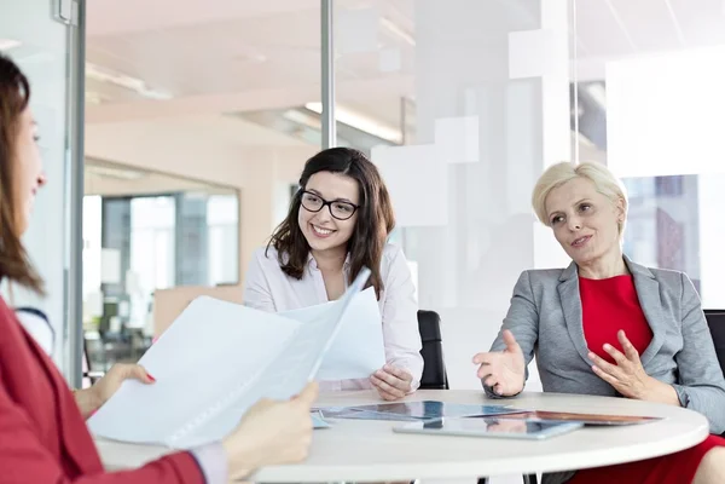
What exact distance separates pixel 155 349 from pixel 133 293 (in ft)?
38.9

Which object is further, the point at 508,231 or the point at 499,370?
the point at 508,231

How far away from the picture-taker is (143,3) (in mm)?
6777

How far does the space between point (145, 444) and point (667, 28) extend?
3.13 m

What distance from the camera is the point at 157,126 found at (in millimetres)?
12164

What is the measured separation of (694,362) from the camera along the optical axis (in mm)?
2375

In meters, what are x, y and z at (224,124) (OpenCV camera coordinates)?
(-1.87, -1.59, 12.00)

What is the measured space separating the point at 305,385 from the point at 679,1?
320cm

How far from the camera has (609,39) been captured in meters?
3.90

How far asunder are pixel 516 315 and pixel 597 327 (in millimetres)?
235

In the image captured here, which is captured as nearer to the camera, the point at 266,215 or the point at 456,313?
the point at 456,313

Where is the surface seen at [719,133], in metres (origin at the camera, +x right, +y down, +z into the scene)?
(1.49, -0.45, 3.71)

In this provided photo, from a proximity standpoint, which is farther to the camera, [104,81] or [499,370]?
[104,81]

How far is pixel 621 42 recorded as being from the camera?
387 cm

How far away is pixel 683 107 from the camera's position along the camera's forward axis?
12.3ft

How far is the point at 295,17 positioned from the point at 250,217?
7000 mm

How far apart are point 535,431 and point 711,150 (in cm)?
266

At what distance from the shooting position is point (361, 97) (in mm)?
4426

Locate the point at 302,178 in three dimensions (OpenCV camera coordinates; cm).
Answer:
(-19, -20, 284)

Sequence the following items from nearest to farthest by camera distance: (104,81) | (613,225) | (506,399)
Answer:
1. (506,399)
2. (613,225)
3. (104,81)

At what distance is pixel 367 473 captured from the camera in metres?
1.18

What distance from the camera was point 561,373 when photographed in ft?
8.17

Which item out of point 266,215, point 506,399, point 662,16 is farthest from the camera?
point 266,215
